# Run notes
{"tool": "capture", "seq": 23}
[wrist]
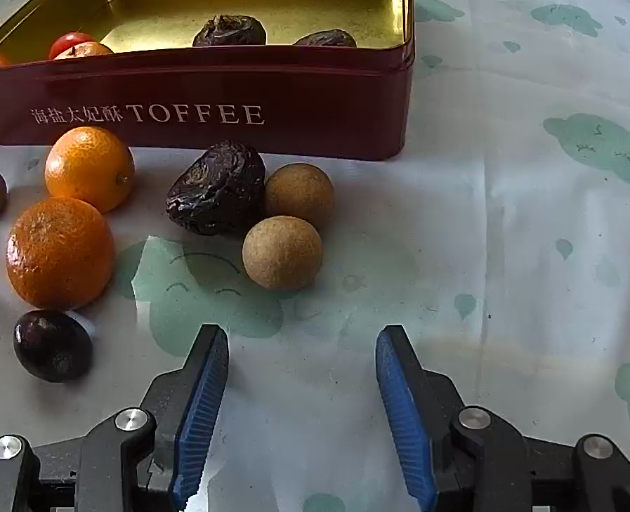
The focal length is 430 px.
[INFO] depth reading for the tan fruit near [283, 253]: 12.8 cm
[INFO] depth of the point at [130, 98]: 16.1 cm
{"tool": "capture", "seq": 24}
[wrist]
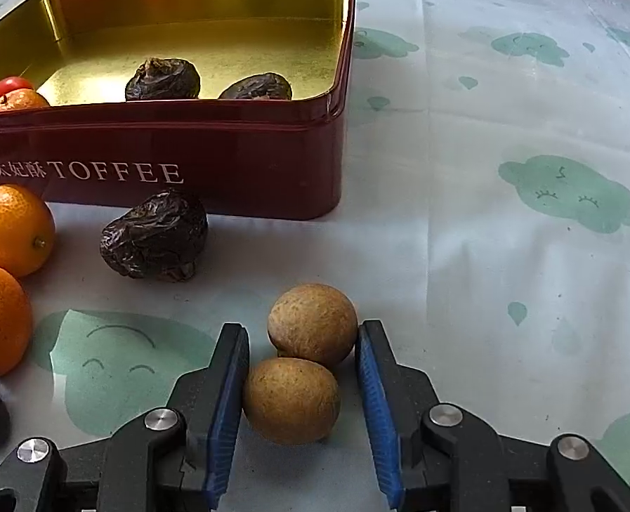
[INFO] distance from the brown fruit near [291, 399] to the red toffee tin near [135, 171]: 10.2 cm
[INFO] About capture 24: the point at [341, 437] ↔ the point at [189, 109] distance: 10.8 cm
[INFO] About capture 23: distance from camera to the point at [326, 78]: 14.2 cm
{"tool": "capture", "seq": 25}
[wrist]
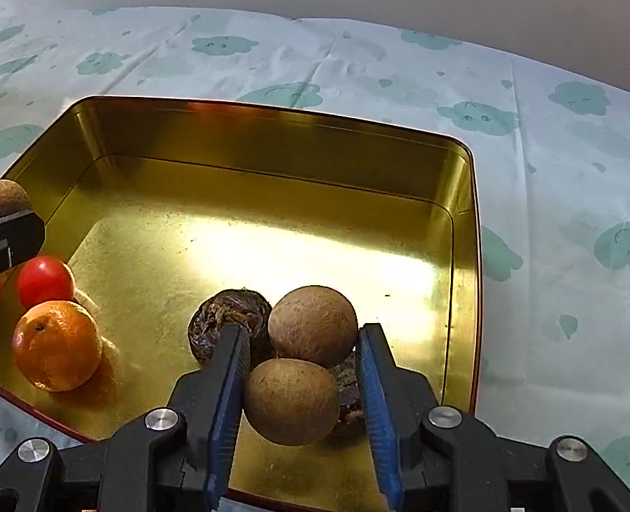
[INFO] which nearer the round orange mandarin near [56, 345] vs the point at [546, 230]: the round orange mandarin near [56, 345]
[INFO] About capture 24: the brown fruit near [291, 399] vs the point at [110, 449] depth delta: 3.2 cm
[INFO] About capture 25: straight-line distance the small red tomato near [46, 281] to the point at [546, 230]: 27.5 cm
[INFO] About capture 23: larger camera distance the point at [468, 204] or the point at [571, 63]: the point at [571, 63]
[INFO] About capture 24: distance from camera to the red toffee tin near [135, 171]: 14.9 cm
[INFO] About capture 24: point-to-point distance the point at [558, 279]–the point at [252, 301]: 11.2 cm
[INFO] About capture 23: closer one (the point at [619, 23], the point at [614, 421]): the point at [614, 421]
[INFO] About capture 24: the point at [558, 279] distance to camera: 14.3 cm
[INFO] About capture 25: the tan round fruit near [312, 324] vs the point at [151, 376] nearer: the tan round fruit near [312, 324]
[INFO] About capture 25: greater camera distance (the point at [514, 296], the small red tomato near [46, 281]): the point at [514, 296]
